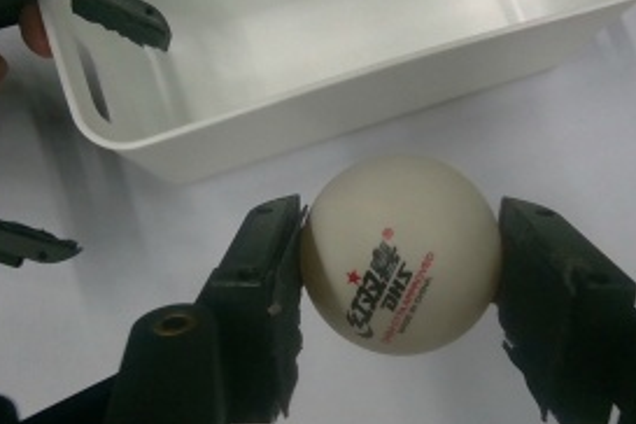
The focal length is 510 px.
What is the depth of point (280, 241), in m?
0.089
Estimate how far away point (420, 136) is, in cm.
31.2
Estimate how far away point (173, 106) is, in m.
0.300
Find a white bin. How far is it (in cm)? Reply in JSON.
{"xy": [343, 108], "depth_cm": 24.8}
